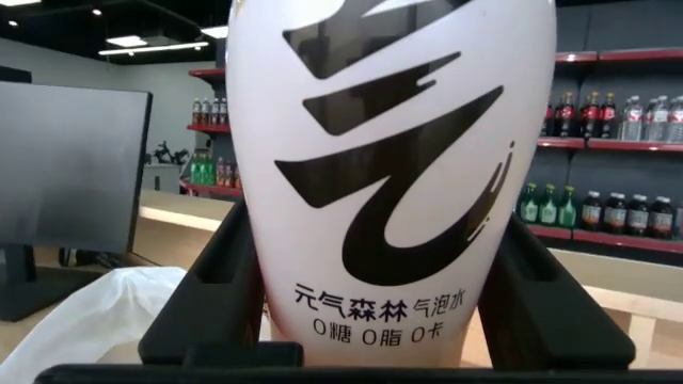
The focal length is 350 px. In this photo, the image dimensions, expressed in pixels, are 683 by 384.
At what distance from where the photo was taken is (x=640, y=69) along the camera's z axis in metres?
1.436

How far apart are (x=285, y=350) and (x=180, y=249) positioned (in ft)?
2.406

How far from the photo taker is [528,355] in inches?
2.76

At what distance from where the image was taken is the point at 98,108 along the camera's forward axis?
64.5cm

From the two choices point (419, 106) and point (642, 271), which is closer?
point (419, 106)

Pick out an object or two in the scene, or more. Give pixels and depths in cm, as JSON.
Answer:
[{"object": "bottle", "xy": [390, 182], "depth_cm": 6.1}]

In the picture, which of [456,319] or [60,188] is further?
[60,188]

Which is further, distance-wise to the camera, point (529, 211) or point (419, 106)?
point (529, 211)

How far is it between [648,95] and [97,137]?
1.934 m

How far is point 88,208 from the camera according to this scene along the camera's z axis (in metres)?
0.621

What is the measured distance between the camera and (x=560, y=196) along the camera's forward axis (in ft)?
5.360

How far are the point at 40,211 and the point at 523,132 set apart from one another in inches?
32.29

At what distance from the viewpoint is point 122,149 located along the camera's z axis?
0.628 m

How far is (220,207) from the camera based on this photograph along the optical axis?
64.0 cm

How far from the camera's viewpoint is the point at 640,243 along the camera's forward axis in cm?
134.7

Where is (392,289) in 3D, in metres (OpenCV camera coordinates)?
(0.011, 0.020, 0.072)

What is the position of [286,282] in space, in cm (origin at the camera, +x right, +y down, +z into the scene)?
(-1.2, 2.0, 7.8)

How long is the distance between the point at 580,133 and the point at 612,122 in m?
0.119
